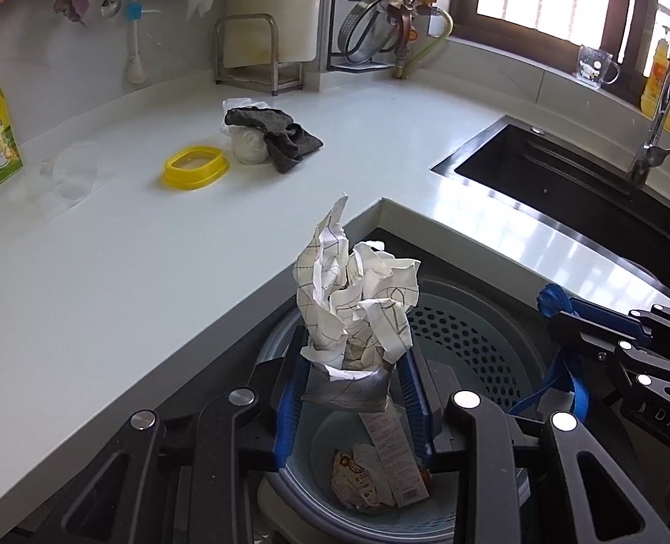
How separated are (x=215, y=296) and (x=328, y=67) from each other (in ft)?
1.888

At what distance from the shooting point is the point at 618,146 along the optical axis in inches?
20.05

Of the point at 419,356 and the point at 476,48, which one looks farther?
the point at 476,48

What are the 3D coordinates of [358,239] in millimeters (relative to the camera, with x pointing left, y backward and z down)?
(-23, -321, -32)

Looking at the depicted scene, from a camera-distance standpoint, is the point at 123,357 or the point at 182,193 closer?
the point at 123,357

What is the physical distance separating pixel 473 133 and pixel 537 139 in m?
0.205

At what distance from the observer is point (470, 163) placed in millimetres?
429

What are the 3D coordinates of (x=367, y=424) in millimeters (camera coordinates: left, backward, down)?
(-43, -431, 217)

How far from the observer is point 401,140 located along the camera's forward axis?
43.6cm

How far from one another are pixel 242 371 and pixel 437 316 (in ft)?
0.706

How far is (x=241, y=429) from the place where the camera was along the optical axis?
0.074 metres

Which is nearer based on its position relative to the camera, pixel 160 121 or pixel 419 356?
pixel 419 356

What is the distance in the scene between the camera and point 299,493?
190 millimetres

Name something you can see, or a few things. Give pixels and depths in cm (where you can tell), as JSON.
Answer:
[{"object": "black sink", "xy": [597, 194], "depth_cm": 52.0}, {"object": "yellow ring", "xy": [195, 167]}, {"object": "white L-shaped counter", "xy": [84, 280], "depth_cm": 21.8}, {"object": "grey cloth", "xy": [279, 134], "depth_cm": 30.8}, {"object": "crumpled white grid-lined paper", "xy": [354, 302], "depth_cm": 9.8}, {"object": "round blue-grey perforated trash basket", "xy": [468, 334], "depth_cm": 34.3}]

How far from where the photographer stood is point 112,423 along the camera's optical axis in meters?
0.159

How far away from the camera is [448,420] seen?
7.4 cm

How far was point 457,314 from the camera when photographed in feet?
1.118

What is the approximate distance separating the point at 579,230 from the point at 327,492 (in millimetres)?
705
